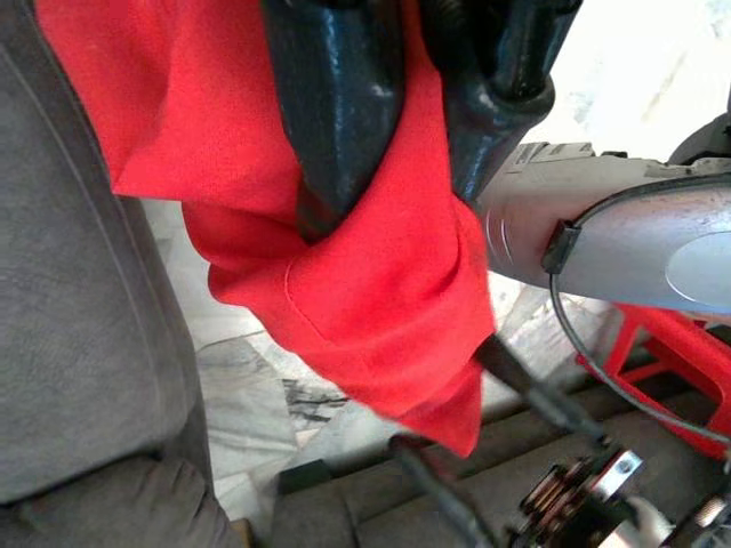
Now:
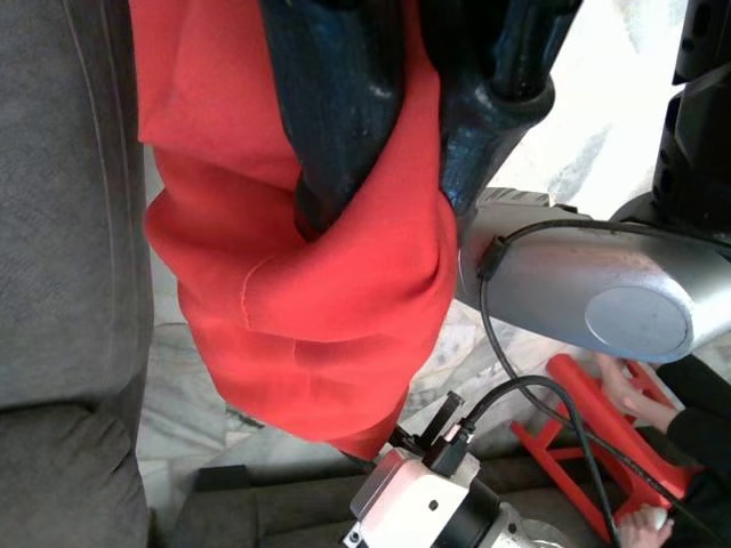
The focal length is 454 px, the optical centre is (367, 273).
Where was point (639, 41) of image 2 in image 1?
out of view
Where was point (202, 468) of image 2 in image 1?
[282, 471]
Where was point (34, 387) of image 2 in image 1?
[94, 451]
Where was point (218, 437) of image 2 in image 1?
[289, 440]
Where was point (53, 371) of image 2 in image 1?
[107, 431]
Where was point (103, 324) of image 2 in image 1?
[143, 371]
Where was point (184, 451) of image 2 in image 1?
[260, 460]
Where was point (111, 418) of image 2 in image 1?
[178, 461]
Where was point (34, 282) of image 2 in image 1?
[60, 349]
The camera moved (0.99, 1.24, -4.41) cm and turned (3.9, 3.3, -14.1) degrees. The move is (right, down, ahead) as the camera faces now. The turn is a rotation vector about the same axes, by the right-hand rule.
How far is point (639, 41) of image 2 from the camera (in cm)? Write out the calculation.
In image 1: out of view, so can't triangulate
Depth by eye ≈ 91.7 cm
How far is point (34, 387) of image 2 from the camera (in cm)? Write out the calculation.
In image 1: (94, 451)
Lens distortion: small
Corrected for the turn = (94, 451) rotated by (-3.9, -3.3, 14.1) degrees = (8, 414)
Disparity in y = 414 - 387 = 27 px
Pixels from centre = 414 - 273 = 141 px
Depth = (focal length × move down - pixels from centre × move ahead) / disparity = (454 × 1.24 - 141 × (-4.41)) / 27 = (562.96 - (-621.81)) / 27 = 1184.77 / 27 = 43.9 cm
